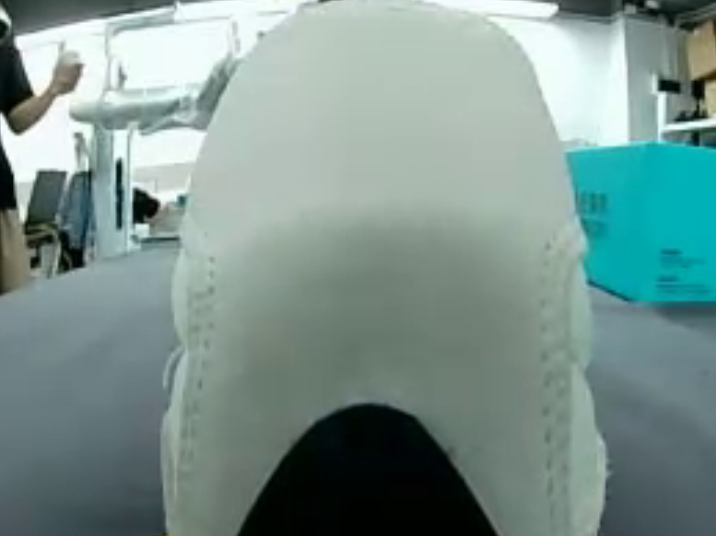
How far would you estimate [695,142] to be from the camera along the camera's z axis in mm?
4308

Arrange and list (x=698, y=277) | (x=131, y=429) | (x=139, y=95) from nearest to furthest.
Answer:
(x=131, y=429), (x=698, y=277), (x=139, y=95)

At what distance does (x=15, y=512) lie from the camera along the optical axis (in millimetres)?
157

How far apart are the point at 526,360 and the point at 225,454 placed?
0.043m

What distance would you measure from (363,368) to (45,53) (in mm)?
5870

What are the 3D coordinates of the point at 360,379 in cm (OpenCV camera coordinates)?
(0.0, 1.4, 7.1)

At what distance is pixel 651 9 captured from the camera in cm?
456.1

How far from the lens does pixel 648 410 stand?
230 millimetres

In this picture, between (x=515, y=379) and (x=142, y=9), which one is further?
(x=142, y=9)

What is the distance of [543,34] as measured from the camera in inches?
188.85

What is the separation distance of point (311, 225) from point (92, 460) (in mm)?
173

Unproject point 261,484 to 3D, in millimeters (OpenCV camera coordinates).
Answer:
(-13, 28, 71)

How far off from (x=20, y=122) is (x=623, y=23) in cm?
503.7

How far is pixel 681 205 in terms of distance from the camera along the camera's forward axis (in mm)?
429

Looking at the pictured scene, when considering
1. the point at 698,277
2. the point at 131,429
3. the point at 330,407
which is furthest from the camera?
the point at 698,277

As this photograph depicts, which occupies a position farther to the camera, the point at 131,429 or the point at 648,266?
the point at 648,266

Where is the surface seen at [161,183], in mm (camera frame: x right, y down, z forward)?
(-1656, -741, 4709)

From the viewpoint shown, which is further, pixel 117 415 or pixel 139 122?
pixel 139 122

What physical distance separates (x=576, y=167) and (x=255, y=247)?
576mm

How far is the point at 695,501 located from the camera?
15.3 cm

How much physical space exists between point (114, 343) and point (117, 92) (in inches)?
71.31

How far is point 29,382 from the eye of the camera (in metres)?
0.290

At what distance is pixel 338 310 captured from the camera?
72mm
